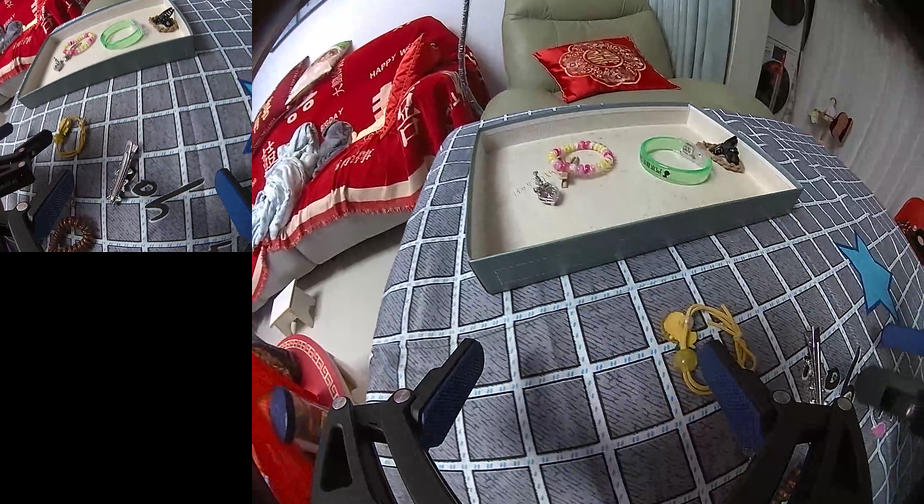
d(the grey-blue tray seen at (107, 74), the charm seen at (71, 137)): 9.6 centimetres
depth at the charm seen at (71, 137): 20.6 centimetres
the grey-blue tray seen at (107, 74) distance from viewpoint: 21.7 centimetres
